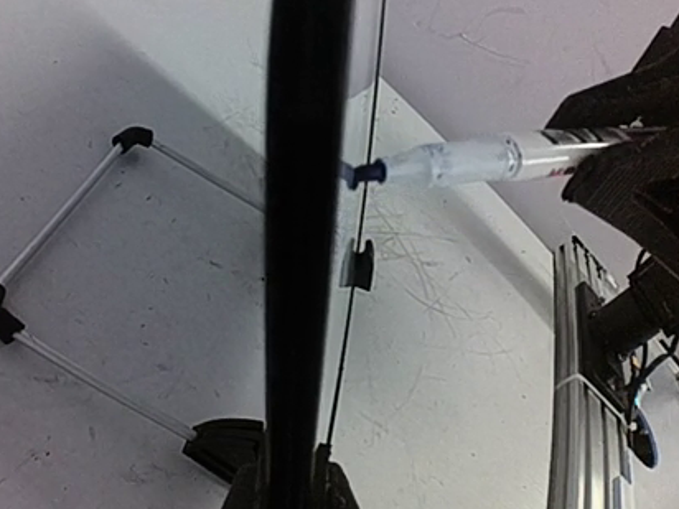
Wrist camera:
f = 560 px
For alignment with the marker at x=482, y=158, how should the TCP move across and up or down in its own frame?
Move 3.7 cm to the right and 4.7 cm up.
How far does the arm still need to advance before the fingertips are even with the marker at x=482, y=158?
Approx. 3.9 cm.
